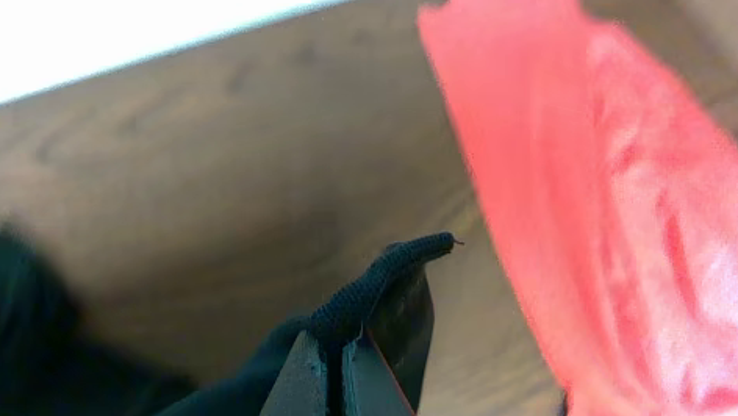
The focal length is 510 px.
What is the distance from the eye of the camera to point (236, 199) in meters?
0.54

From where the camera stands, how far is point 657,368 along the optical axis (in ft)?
1.50

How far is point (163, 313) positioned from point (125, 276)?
6.0 cm

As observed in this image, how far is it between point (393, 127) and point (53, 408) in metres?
0.44

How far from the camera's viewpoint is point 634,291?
0.48 meters

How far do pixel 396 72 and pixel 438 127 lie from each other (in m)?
0.09

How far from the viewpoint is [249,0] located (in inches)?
22.68

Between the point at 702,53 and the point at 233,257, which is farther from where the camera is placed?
the point at 702,53

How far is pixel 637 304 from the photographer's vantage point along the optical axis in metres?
0.48

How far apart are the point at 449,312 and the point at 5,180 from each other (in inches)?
20.43

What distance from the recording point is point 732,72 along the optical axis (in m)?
0.58

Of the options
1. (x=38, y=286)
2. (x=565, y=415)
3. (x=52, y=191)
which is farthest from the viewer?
(x=52, y=191)

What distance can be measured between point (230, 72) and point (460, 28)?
11.20 inches

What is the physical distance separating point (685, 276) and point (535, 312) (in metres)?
0.14

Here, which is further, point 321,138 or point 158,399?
point 321,138

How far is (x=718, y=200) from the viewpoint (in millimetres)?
505

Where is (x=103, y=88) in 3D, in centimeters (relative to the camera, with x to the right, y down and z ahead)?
(-33.1, -14.9, 60.1)

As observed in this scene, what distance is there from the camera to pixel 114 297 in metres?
0.50

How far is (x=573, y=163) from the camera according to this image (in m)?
0.53

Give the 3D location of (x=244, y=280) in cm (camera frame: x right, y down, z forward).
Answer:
(-12.6, 7.3, 50.8)

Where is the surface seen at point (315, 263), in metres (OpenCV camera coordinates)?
(-0.055, 0.055, 0.514)

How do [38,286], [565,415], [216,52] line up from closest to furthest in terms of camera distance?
[565,415] < [38,286] < [216,52]

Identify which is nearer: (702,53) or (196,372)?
(196,372)
